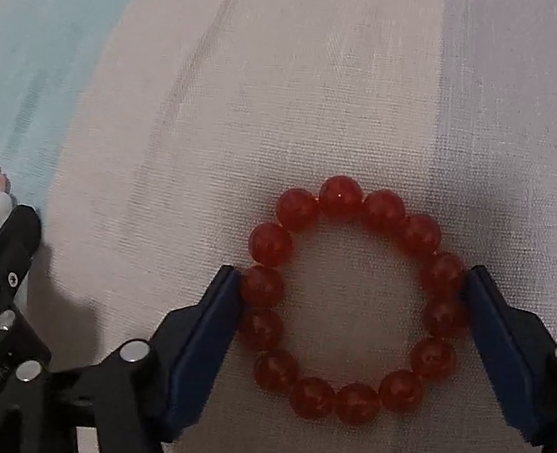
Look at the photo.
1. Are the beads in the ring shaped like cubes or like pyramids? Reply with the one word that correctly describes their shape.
Round
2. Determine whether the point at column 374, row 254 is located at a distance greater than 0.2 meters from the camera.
no
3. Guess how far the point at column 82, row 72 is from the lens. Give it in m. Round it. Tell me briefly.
Approximately 0.16 meters.
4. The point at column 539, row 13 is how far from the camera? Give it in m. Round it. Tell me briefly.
Roughly 0.12 meters.
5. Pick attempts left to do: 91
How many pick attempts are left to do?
There are 91 pick attempts left to do.
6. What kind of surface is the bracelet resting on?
A pale woven cloth
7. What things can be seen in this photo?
A red bead bracelet, the dark fingers of a gripper, part of a black object at the left edge, and a pale cloth.
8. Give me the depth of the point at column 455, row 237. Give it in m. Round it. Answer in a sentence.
That's 0.11 meters.
